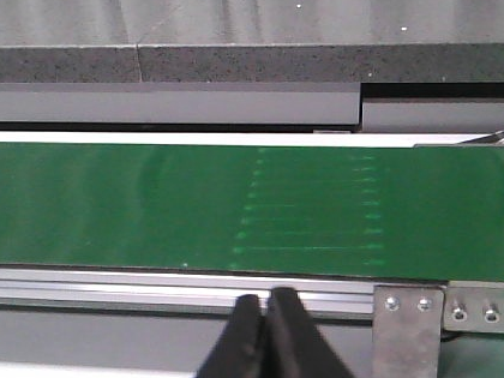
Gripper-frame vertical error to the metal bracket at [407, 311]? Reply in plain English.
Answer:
Go 90 millimetres down.
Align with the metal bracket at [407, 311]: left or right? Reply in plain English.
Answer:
Easy: right.
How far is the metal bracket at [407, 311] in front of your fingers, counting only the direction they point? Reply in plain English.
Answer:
143 millimetres forward.
